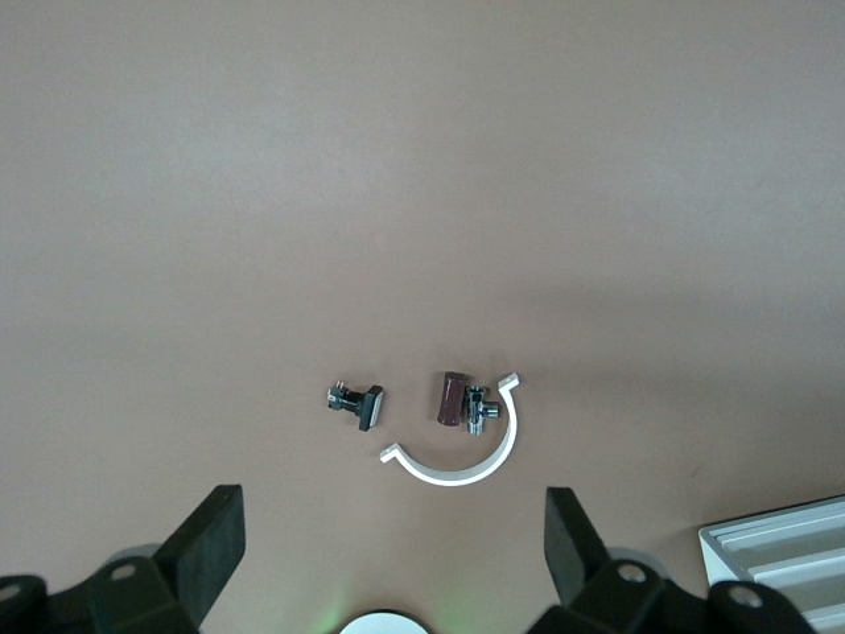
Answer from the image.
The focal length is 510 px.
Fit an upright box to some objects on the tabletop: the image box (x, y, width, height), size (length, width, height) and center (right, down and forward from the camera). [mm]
- metal pipe fitting: [466, 386, 33, 50]; [59, 37, 19]; [73, 115, 634] mm
- white curved plastic handle: [380, 374, 139, 112]; [195, 98, 22]; [53, 159, 642] mm

